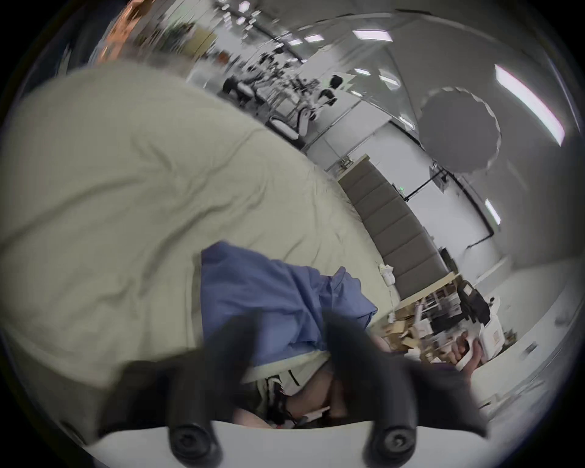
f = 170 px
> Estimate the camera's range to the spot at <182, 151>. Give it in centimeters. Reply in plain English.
The camera is separated from the spot at <182, 151> by 28.7 centimeters.
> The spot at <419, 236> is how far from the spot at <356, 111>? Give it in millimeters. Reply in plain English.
The direct distance between the spot at <356, 111> and the spot at <419, 236> works out to 3174 millimeters.
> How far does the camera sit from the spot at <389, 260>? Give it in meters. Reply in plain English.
The estimated depth of the spot at <389, 260> from the camera is 1.019 meters.
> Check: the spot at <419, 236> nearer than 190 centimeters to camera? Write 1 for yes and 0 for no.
1
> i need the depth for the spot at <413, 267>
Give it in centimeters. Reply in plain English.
Looking through the camera, the spot at <413, 267> is about 90.1 centimeters away.
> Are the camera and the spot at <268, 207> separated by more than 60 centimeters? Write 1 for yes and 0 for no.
0
